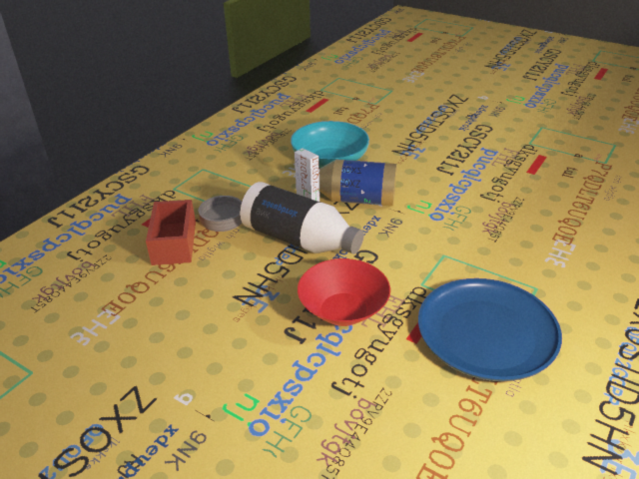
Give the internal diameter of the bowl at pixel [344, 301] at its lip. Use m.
0.09 m
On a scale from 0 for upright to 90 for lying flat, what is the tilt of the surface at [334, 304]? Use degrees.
90 deg
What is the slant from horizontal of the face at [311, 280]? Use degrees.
54 deg
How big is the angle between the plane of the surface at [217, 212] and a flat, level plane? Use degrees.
1 deg
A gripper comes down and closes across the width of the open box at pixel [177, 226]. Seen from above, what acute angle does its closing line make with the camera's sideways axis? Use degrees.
5 deg
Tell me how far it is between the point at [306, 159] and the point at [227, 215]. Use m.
0.13 m
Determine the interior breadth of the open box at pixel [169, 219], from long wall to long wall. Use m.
0.04 m
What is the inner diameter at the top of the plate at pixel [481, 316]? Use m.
0.14 m
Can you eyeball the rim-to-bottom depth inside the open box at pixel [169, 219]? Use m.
0.03 m
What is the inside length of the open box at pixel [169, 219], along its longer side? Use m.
0.07 m
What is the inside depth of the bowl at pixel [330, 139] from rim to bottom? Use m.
0.03 m
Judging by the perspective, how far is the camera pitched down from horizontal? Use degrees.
38 deg
